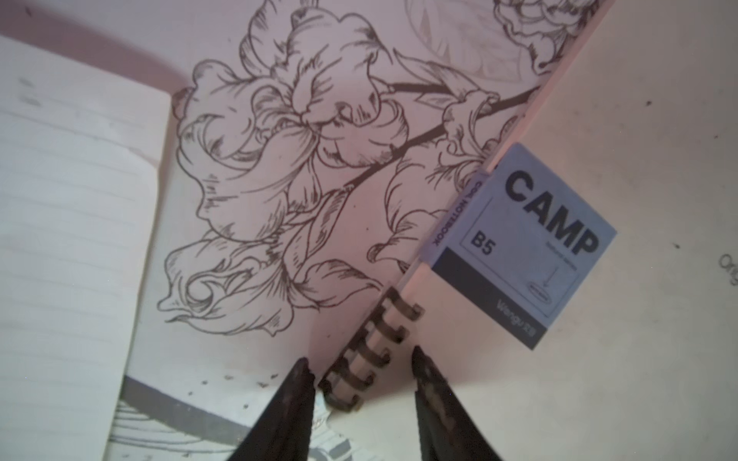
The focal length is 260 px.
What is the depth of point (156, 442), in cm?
9.8
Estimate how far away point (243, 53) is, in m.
0.092
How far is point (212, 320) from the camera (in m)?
0.097
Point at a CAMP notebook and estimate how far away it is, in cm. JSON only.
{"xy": [639, 139], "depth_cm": 10.3}
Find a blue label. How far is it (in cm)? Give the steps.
Position in the image: (531, 239)
Endpoints: (473, 303), (568, 185)
Size in pixels = √((568 − 473)² + (303 − 185)²) = 151 px
Real size ≈ 5.7 cm
Depth = focal length × real size / size in pixels = 260 × 5.7 / 151 = 9.8 cm
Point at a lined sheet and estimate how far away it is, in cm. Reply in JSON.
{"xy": [72, 239], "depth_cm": 8.9}
